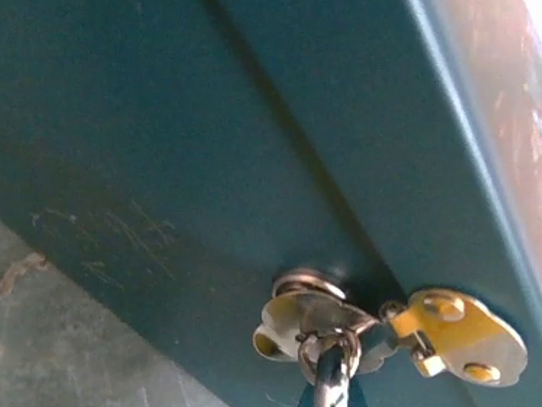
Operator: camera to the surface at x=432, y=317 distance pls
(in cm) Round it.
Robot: About 7cm
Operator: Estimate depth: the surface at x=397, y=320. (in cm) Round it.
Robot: About 7cm
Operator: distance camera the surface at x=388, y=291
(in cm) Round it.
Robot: About 7cm
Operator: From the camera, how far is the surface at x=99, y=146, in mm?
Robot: About 66mm
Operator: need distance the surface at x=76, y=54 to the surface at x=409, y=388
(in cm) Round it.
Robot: About 7cm
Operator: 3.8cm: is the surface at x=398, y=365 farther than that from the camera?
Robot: Yes
